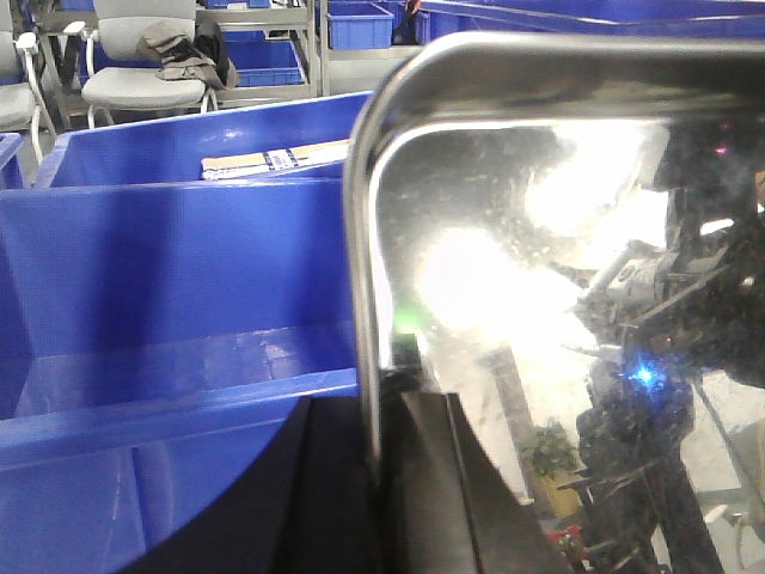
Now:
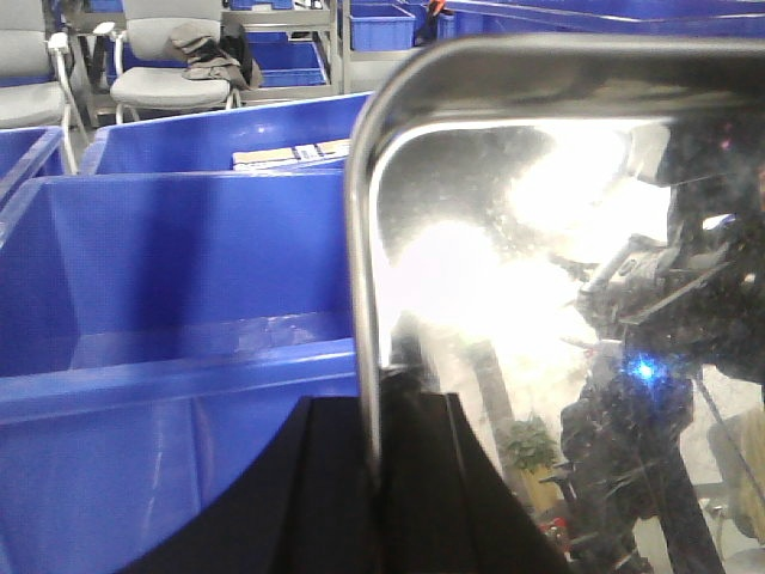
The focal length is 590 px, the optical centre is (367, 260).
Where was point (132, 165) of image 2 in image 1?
[93, 174]
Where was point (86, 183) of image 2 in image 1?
[39, 197]
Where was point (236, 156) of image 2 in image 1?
[204, 162]
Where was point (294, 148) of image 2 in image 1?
[266, 154]
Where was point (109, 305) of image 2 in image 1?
[66, 325]
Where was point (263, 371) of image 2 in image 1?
[217, 414]
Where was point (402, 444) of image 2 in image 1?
on the gripper
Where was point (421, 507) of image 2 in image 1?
on the gripper
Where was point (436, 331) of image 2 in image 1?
hidden
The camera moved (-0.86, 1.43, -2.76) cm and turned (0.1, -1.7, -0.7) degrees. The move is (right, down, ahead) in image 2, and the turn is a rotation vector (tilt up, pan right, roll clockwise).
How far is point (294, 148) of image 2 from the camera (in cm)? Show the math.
Match in image 1: (266, 154)
Lens distortion: small
With the camera's turn undone = (266, 154) rotated by (-0.1, 1.7, 0.7) degrees = (285, 154)
Disparity in x = 285 − 294 = -9 px, too small to triangulate
Depth ≈ 87.7 cm
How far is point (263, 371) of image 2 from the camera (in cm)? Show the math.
Match in image 1: (217, 414)
Lens distortion: small
With the camera's turn undone = (217, 414) rotated by (-0.1, 1.7, 0.7) degrees = (234, 412)
Disparity in y = 412 − 371 = 41 px
Pixels from centre = 412 − 260 = 152 px
Depth = (focal length × move down − pixels from centre × move ahead) / disparity = (590 × 1.43 − 152 × (-2.76)) / 41 = (843.7 − (-419.52)) / 41 = 1263.22 / 41 = 30.8 cm
